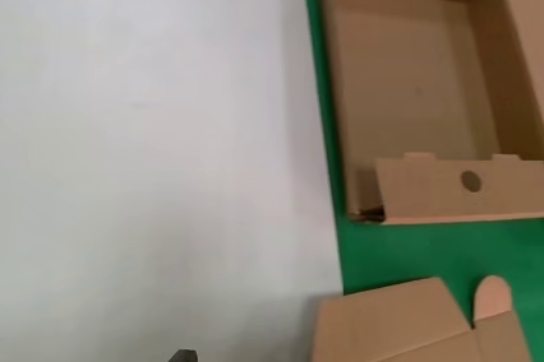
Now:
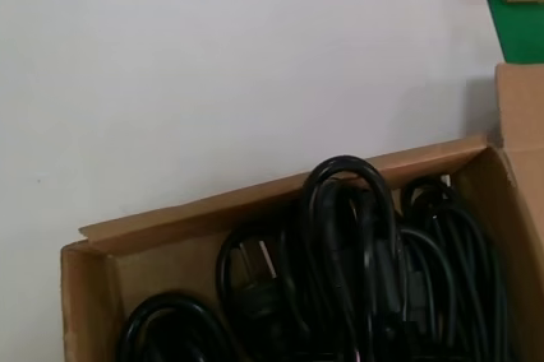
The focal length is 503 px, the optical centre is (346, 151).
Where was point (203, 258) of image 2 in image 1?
out of view
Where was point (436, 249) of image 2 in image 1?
out of view
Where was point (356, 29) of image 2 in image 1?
[216, 249]
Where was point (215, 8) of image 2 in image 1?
[93, 229]
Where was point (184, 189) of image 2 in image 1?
out of view
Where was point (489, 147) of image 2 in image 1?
out of view
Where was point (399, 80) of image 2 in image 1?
[246, 296]
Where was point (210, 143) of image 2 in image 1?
[68, 356]
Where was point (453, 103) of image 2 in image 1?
[292, 316]
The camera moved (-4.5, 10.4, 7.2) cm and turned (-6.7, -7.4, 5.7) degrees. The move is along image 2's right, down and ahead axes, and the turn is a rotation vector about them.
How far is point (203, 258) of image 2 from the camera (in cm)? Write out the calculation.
Match in image 1: out of view, so can't triangulate
Estimated depth ≈ 23.5 cm
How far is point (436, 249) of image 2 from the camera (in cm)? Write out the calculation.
Match in image 1: out of view, so can't triangulate
Estimated depth ≈ 23.5 cm
